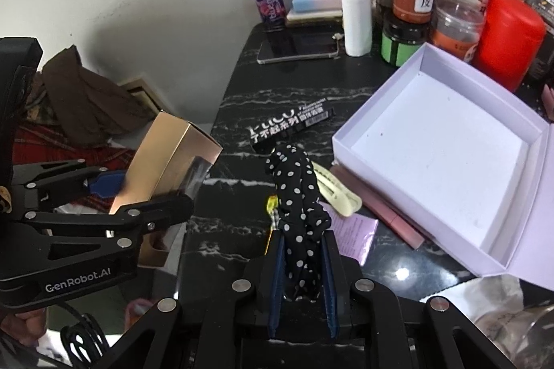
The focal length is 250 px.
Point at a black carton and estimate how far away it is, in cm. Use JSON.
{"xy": [291, 122], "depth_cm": 31.0}
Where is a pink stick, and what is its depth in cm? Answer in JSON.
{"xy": [378, 211], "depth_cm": 25.0}
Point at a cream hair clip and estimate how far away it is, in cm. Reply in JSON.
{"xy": [336, 190], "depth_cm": 25.4}
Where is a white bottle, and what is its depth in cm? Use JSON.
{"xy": [356, 15], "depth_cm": 30.4}
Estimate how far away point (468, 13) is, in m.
0.231
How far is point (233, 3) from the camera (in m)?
0.449
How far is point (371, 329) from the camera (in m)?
0.057
